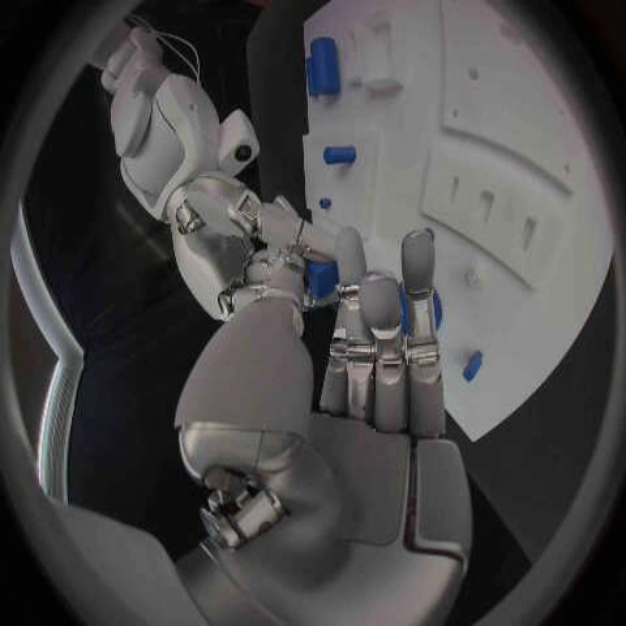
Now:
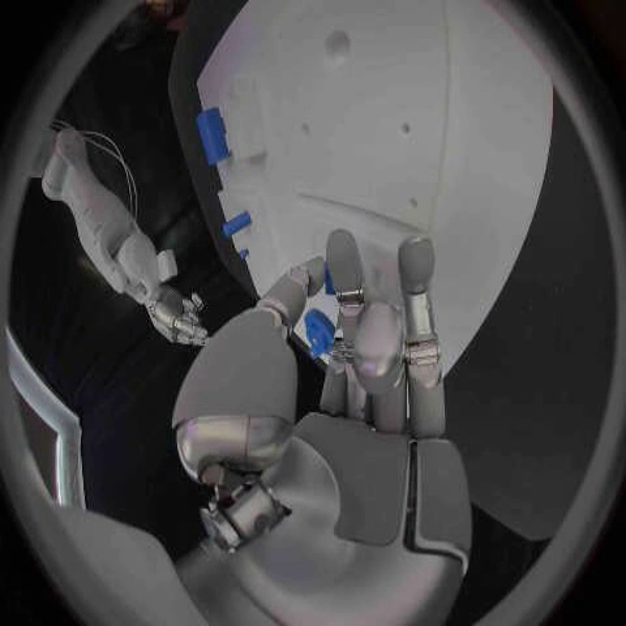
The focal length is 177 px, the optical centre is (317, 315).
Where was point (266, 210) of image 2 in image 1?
[381, 149]
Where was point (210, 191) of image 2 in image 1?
[282, 143]
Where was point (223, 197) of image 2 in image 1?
[311, 138]
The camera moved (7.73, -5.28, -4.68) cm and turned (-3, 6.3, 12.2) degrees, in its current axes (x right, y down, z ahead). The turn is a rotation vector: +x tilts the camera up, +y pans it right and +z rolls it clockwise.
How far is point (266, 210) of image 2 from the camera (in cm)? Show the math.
Match in image 1: (381, 149)
Lens distortion: too large to triangulate
Depth ≈ 18.6 cm
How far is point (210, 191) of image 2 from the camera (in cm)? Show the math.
Match in image 1: (282, 143)
Lens distortion: too large to triangulate
Depth ≈ 32.3 cm
